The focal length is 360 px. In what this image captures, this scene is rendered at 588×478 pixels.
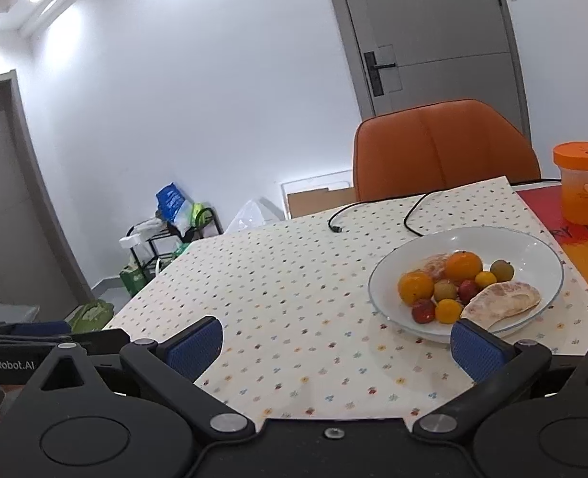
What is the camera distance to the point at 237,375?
0.355 meters

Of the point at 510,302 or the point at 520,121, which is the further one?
the point at 520,121

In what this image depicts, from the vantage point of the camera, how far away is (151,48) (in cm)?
184.3

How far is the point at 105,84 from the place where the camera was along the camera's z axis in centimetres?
200.9

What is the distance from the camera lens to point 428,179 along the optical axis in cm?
79.2

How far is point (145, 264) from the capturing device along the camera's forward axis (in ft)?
7.613

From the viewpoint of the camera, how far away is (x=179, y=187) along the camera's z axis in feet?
7.220

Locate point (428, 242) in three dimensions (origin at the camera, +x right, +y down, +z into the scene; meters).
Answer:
(0.166, 0.005, 0.423)

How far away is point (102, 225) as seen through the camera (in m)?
2.512

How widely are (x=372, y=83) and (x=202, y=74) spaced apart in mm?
963

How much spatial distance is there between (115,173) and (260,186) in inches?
43.64

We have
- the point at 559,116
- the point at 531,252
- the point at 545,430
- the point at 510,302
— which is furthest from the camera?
the point at 559,116

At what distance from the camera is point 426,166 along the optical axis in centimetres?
79.3

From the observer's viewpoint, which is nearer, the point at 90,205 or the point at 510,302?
the point at 510,302

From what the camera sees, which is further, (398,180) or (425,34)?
(425,34)

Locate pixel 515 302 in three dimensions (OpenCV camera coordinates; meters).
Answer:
(0.208, 0.061, 0.287)

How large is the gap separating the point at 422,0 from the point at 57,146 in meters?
2.711

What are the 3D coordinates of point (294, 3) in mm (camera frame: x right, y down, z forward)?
(-29, -1225, 1578)

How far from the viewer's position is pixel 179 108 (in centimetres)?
197.6

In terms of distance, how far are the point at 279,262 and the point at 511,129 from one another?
645 millimetres

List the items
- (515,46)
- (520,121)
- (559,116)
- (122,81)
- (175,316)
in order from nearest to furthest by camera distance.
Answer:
(175,316)
(559,116)
(515,46)
(520,121)
(122,81)

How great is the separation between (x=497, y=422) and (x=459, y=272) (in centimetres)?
33.4

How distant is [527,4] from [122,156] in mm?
2508
